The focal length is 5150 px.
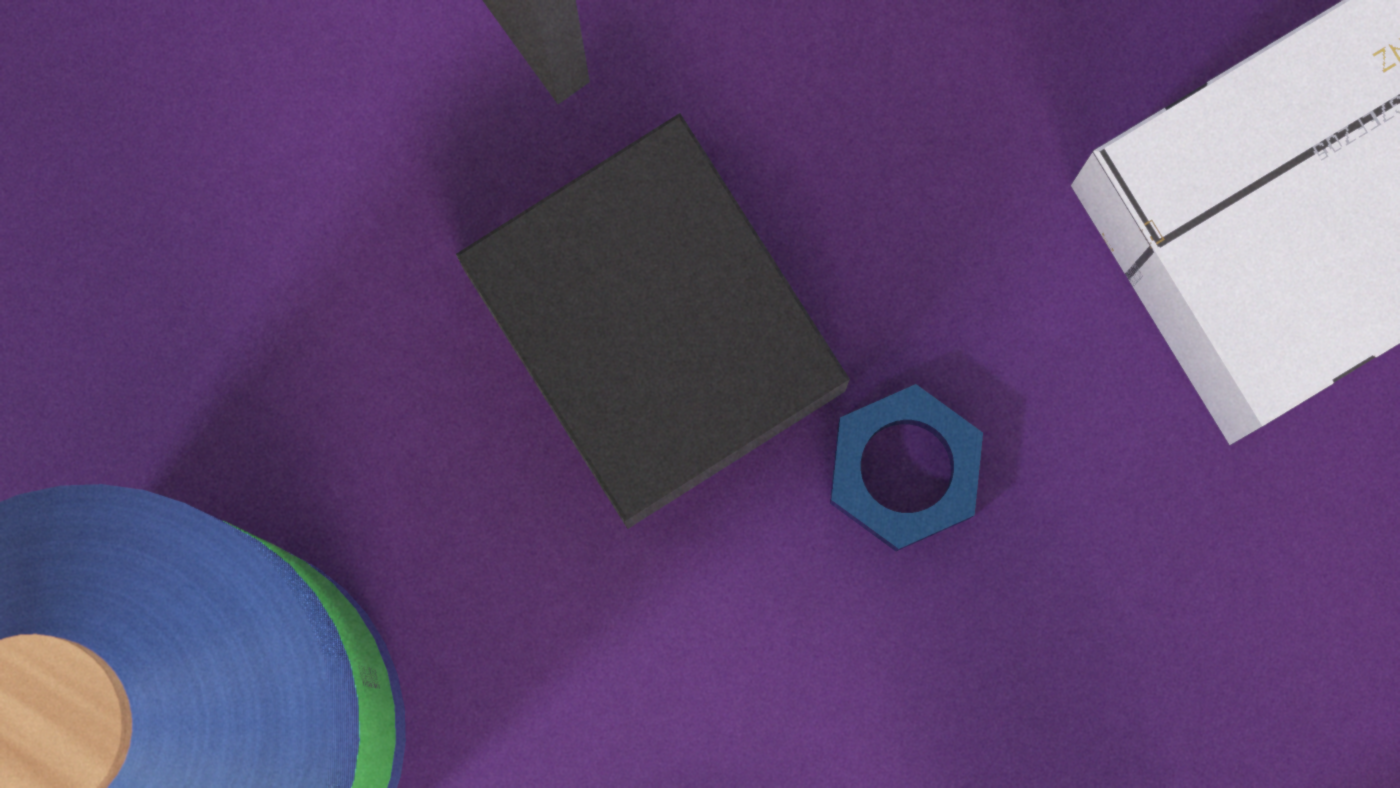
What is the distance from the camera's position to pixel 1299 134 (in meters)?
1.099

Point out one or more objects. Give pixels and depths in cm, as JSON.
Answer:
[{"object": "box", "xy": [653, 320], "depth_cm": 112.5}]

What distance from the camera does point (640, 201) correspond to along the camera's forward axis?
1127 mm

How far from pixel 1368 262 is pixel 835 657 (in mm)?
156

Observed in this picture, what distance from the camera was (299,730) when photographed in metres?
0.919

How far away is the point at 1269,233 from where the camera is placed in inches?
43.22

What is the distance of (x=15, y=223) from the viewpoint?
116.9cm

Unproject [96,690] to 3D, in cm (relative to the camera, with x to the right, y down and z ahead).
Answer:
(-10.0, 4.9, 85.1)

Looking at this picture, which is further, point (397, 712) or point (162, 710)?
point (397, 712)

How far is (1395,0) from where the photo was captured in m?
1.101

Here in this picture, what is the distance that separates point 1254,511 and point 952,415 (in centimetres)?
7.4

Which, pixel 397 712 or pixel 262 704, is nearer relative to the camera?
pixel 262 704

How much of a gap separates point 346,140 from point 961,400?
0.152 m

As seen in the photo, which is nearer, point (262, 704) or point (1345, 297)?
point (262, 704)

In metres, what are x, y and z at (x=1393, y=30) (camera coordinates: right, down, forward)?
(0.148, -0.078, 1.101)

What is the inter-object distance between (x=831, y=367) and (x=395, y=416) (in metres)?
0.106

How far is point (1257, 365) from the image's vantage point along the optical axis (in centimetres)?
109.6

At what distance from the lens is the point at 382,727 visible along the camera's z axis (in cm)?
107.6
